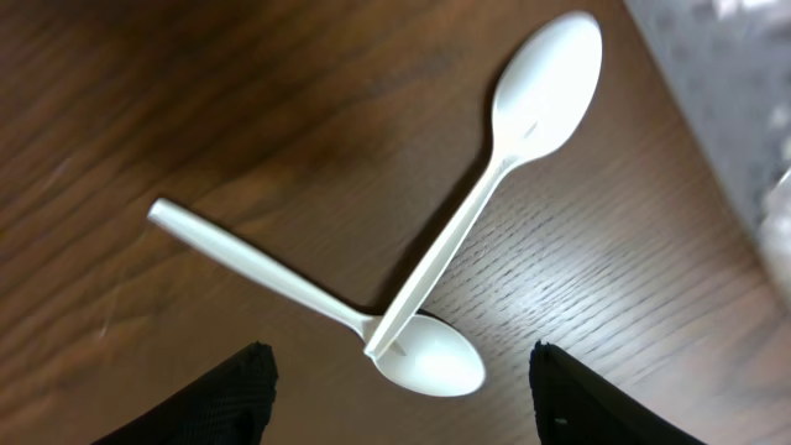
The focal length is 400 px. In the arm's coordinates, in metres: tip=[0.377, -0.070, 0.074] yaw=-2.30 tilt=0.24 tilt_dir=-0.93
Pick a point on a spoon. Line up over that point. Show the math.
Spoon: at (550, 74)
Going straight down, the gripper lands at: (387, 257)
Gap right in the picture ≈ 0.065 m
Gap up in the picture ≈ 0.077 m
Picture right, in the arm's axes = (cos(yaw), sin(yaw)) = (cos(-2.30), sin(-2.30)) = (-0.666, -0.746)
Picture up, in the arm's axes = (-sin(yaw), cos(yaw)) = (0.746, -0.666)
Move = gap right × picture right + gap up × picture up = 0.065 × (-0.666, -0.746) + 0.077 × (0.746, -0.666) = (0.014, -0.100) m
New position = tip + move = (0.377, -0.070) + (0.014, -0.100) = (0.391, -0.170) m
Distance to move = √(0.014² + (-0.100)²) = 0.101 m
Lined up already (within 0.02 m)? 0.101 ≥ 0.02, so no
